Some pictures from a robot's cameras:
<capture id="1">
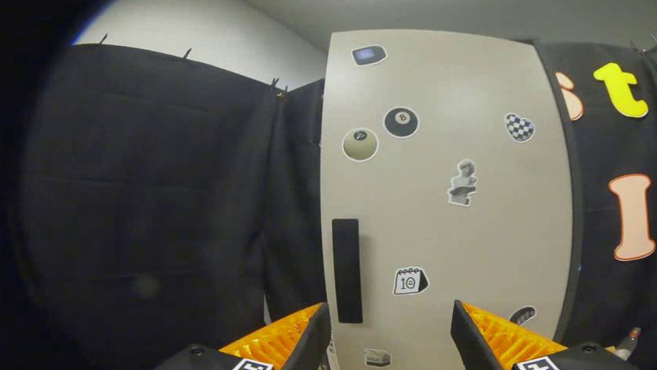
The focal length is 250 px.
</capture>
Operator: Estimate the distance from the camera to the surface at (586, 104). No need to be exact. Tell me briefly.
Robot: 18 inches or so.
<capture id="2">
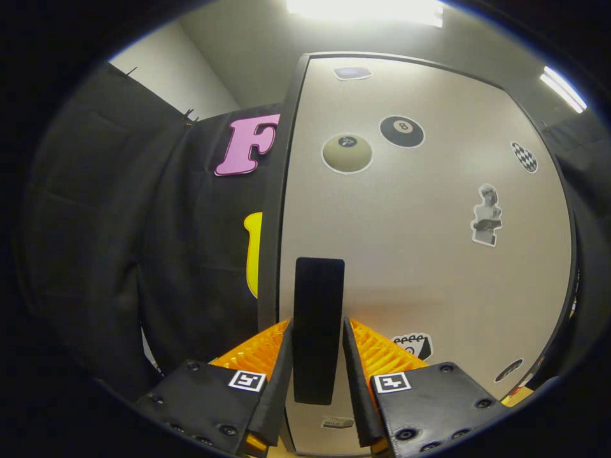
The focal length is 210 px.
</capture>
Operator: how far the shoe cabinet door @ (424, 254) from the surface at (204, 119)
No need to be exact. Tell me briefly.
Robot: 43 inches
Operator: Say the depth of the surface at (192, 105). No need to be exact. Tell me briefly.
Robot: Depth: 49 inches.
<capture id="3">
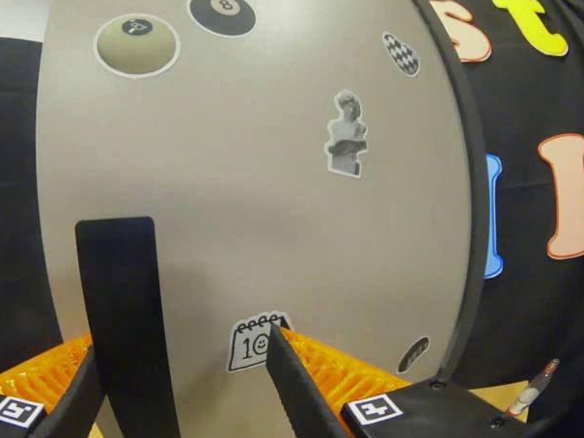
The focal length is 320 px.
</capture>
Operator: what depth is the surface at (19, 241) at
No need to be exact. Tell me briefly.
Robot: Estimated at 27 inches.
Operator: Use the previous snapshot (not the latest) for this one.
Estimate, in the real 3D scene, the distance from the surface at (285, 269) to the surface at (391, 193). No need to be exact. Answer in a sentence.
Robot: I'd say 4 inches.
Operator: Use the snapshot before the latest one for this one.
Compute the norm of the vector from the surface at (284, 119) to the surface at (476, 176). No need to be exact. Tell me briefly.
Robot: Just about 8 inches.
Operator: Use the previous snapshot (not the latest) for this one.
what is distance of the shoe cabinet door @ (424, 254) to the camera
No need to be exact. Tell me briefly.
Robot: Around 5 inches.
